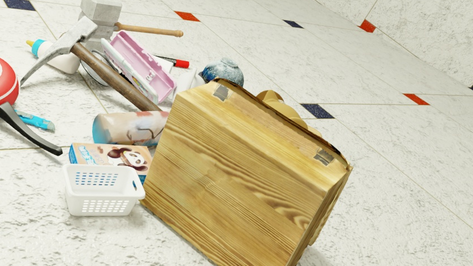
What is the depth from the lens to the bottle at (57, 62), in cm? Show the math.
Edges: (26, 41), (78, 69)
Actual size across the view ≈ 14.2 cm
Apparent size = sqrt((78 - 26)^2 + (69 - 41)^2) = 59 px
Focal length ≈ 520 px
Distance from the camera = focal length * actual size / apparent size = 520 * 14.2 / 59 = 125.2 cm
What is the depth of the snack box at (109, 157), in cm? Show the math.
Edges: (71, 144), (149, 166)
Actual size across the view ≈ 14.8 cm
Apparent size = sqrt((149 - 71)^2 + (166 - 144)^2) = 81 px
Distance from the camera = focal length * actual size / apparent size = 520 * 14.8 / 81 = 95.0 cm
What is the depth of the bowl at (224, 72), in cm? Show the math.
Edges: (199, 73), (243, 77)
Actual size across the view ≈ 11.6 cm
Apparent size = sqrt((243 - 199)^2 + (77 - 73)^2) = 44 px
Distance from the camera = focal length * actual size / apparent size = 520 * 11.6 / 44 = 137.1 cm
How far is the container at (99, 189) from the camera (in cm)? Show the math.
Edges: (65, 192), (144, 191)
Actual size across the view ≈ 13.1 cm
Apparent size = sqrt((144 - 65)^2 + (192 - 191)^2) = 79 px
Distance from the camera = focal length * actual size / apparent size = 520 * 13.1 / 79 = 86.2 cm
